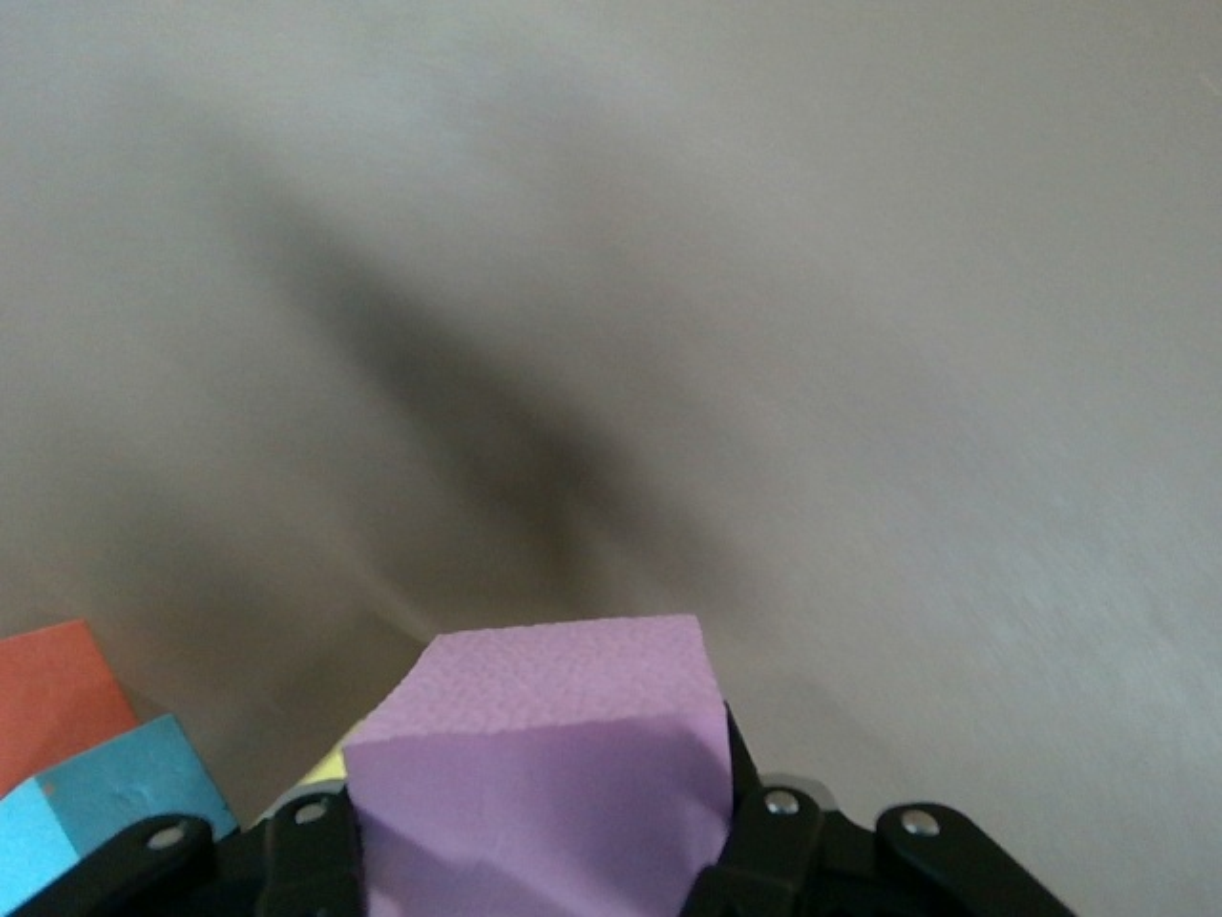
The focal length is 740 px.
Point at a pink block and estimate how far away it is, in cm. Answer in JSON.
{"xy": [541, 774], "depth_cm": 11.2}
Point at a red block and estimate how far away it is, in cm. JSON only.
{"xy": [65, 705], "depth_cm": 30.2}
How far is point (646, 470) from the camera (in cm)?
27.3
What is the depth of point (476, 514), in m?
0.289
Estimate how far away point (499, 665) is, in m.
0.140
